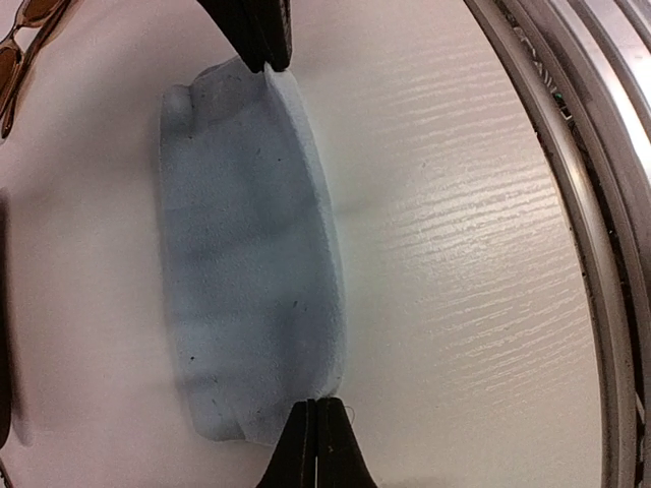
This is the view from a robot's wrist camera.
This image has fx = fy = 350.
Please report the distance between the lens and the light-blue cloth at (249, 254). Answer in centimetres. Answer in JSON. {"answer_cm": 11.5}
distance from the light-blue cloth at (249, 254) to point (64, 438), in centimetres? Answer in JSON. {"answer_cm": 15.0}
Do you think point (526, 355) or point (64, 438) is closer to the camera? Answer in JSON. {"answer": "point (526, 355)"}
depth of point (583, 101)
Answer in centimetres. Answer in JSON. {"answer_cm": 9.8}
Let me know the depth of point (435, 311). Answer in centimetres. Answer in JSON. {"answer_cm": 10.3}
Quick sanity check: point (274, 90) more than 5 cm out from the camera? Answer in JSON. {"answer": true}
